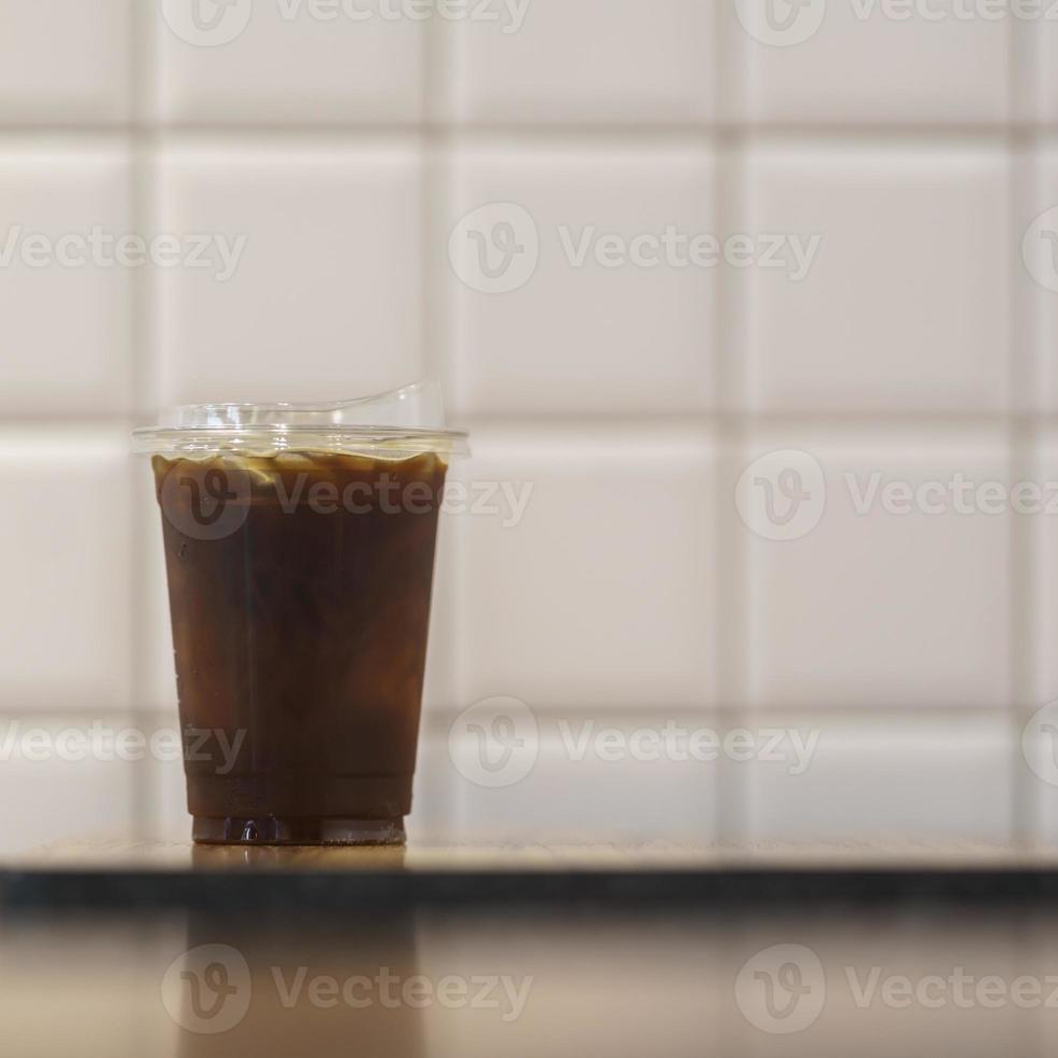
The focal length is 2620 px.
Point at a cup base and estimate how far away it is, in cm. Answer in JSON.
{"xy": [296, 831], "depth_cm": 74.0}
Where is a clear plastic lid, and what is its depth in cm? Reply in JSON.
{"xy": [310, 429], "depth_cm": 73.9}
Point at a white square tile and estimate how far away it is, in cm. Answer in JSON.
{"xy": [592, 569], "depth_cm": 101.7}
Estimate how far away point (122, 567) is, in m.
1.02
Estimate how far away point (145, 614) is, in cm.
101.6
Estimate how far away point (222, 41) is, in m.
1.02
